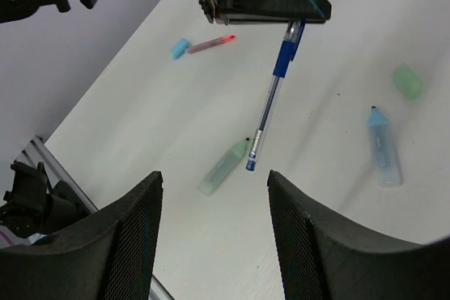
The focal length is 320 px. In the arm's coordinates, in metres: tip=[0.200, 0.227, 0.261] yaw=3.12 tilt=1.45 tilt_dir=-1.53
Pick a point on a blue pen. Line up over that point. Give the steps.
Blue pen: pixel (296, 27)
Where the gripper would land: (323, 268)
Offset right in the picture ≈ 0.045 m (measured parallel to the ground, though from here the point appears left of the landing spot)
Offset up in the picture ≈ 0.146 m
Picture right, in the arm's axes = (cos(yaw), sin(yaw)) = (cos(3.12), sin(3.12)) = (-1.000, 0.022)
Picture up, in the arm's axes = (-sin(yaw), cos(yaw)) = (-0.022, -1.000)
Move = offset right · picture right + offset up · picture up = 0.045 · (-1.000, 0.022) + 0.146 · (-0.022, -1.000) = (-0.048, -0.145) m
New position = tip + move = (0.200, 0.227) + (-0.048, -0.145) = (0.152, 0.082) m
Length of the move = √((-0.048)² + (-0.145)²) = 0.153 m
Lined up before moving (within 0.02 m)? 0.153 ≥ 0.02, so no
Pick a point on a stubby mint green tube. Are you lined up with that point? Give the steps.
Stubby mint green tube: pixel (231, 158)
Where the gripper would land: (323, 268)
Offset right in the picture ≈ -0.098 m
Offset up in the picture ≈ 0.154 m
Picture right, in the arm's axes = (cos(yaw), sin(yaw)) = (cos(3.12), sin(3.12)) = (-1.000, 0.022)
Picture up, in the arm's axes = (-sin(yaw), cos(yaw)) = (-0.022, -1.000)
Move = offset right · picture right + offset up · picture up = -0.098 · (-1.000, 0.022) + 0.154 · (-0.022, -1.000) = (0.095, -0.156) m
New position = tip + move = (0.200, 0.227) + (0.095, -0.156) = (0.295, 0.071) m
Length of the move = √(0.095² + (-0.156)²) = 0.183 m
Lined up (within 0.02 m)? 0.183 ≥ 0.02, so no
